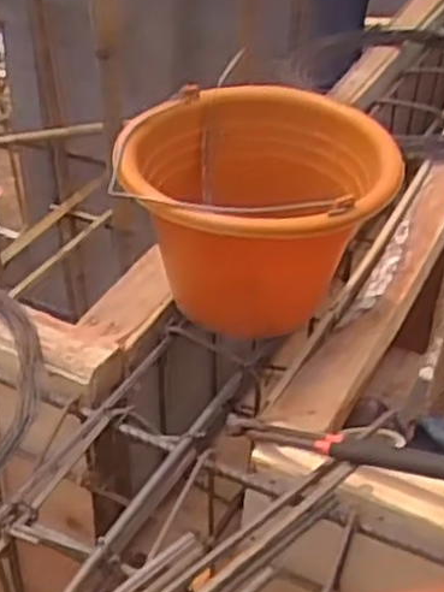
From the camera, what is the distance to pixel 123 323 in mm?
837

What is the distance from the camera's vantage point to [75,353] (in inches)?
30.91

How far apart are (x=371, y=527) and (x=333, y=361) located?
20.0cm

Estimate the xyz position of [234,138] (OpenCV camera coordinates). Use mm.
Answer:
(11, -154, 867)

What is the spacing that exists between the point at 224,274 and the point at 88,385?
161 mm

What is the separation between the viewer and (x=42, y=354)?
0.781m

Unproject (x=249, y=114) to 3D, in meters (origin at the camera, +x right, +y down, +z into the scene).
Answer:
(0.026, -0.175, 0.859)

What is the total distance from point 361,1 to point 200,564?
136.6 centimetres

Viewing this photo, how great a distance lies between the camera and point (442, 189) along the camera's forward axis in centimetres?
105.9

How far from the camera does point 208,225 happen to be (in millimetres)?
697

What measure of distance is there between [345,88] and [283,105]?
46.2cm

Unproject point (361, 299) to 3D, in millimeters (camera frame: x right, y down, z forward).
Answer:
(150, 5, 918)

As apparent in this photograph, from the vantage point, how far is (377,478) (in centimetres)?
69.9

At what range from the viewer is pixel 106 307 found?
0.840m

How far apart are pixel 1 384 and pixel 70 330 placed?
8.4cm

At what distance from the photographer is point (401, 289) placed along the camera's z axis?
3.015 feet

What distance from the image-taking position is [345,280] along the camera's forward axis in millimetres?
956
